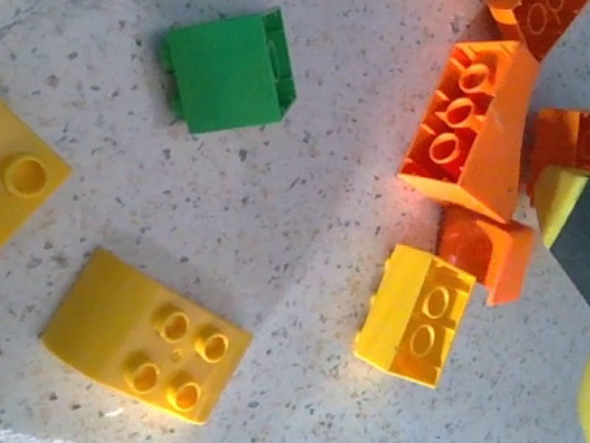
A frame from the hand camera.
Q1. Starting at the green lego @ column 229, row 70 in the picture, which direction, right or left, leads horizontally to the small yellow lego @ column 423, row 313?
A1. Right

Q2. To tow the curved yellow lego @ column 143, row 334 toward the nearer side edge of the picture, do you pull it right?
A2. No

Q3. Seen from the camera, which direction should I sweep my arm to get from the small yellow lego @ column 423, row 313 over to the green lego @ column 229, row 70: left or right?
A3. Left

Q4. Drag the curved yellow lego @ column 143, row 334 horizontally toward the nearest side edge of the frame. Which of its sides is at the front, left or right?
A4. Left

